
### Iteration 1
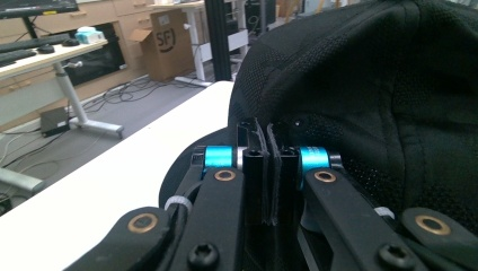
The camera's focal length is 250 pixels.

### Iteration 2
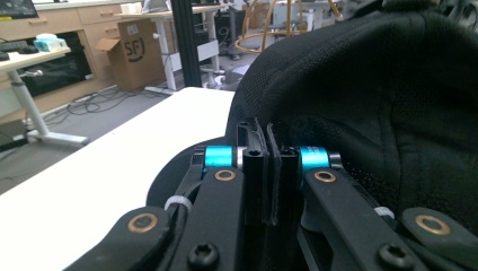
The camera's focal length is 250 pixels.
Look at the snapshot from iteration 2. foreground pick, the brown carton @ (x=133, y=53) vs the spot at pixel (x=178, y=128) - the spot at pixel (x=178, y=128)
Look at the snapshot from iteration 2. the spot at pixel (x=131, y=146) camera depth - 0.475 metres
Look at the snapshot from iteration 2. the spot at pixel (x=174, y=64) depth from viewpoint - 2.355 metres
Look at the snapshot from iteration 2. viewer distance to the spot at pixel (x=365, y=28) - 0.094 metres
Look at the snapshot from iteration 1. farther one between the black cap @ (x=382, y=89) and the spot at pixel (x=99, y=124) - the spot at pixel (x=99, y=124)
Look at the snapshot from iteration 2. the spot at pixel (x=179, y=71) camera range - 2.566 metres
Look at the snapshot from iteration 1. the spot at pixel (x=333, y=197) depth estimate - 0.067 metres
